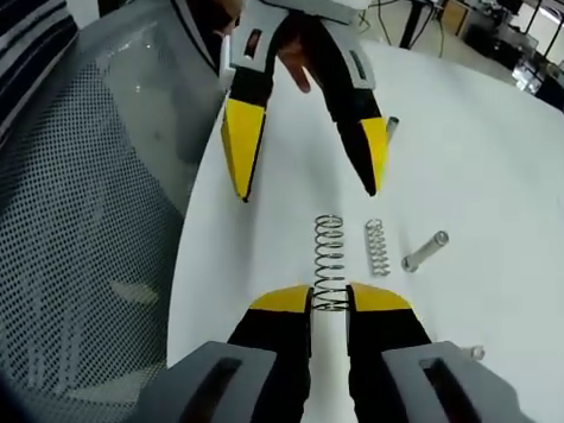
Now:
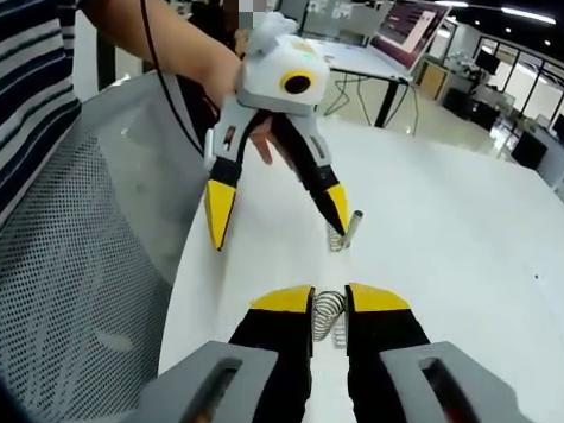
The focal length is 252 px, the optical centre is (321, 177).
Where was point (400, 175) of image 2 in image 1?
[432, 93]
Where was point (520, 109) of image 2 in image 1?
[543, 53]
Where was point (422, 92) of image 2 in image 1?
[443, 24]
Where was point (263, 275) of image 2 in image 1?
[290, 192]
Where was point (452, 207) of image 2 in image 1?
[487, 130]
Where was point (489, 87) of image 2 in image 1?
[512, 27]
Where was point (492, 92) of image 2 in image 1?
[514, 32]
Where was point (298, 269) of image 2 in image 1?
[330, 184]
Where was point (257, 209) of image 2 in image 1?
[280, 123]
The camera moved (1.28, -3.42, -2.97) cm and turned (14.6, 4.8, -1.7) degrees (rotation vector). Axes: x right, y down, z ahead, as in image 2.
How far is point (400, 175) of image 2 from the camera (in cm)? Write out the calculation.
In image 1: (432, 93)
Lens distortion: too large to triangulate
Depth ≈ 50.2 cm
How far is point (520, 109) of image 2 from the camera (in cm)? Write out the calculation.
In image 1: (543, 53)
Lens distortion: too large to triangulate
Depth ≈ 412.7 cm
